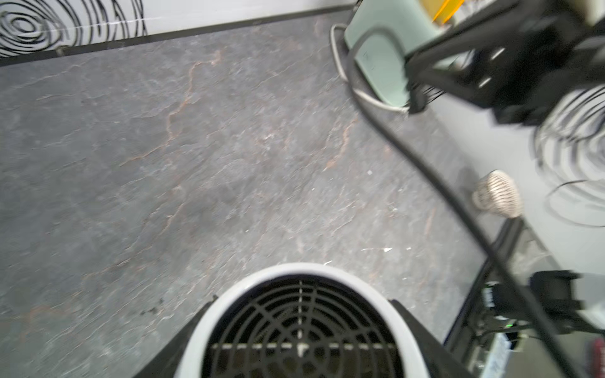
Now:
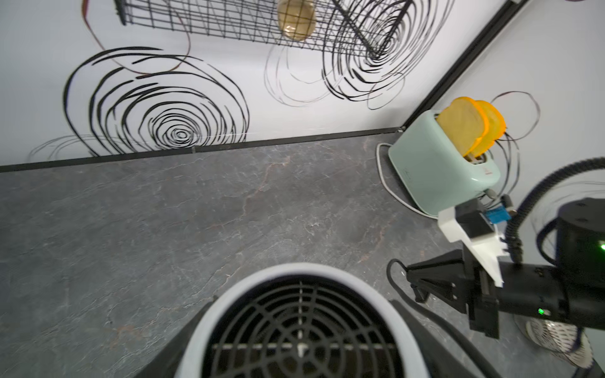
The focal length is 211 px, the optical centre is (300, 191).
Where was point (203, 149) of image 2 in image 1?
[78, 51]
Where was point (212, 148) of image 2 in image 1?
[94, 48]
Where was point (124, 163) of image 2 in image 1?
out of view
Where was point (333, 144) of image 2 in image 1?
[276, 29]
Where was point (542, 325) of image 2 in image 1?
[488, 191]
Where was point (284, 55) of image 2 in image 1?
out of view
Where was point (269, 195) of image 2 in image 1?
[202, 108]
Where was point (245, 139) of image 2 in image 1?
[145, 30]
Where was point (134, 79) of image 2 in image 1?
out of view
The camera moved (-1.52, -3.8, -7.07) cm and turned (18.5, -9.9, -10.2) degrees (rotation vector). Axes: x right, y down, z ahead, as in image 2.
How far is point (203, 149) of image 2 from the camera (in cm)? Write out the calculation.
In image 1: (78, 51)
Lens distortion: small, but non-square pixels can throw off triangulation
Depth by eye ~ 49.6 cm
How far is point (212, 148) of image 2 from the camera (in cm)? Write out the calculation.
In image 1: (94, 48)
Lens distortion: small, but non-square pixels can throw off triangulation
Depth by eye ~ 50.5 cm
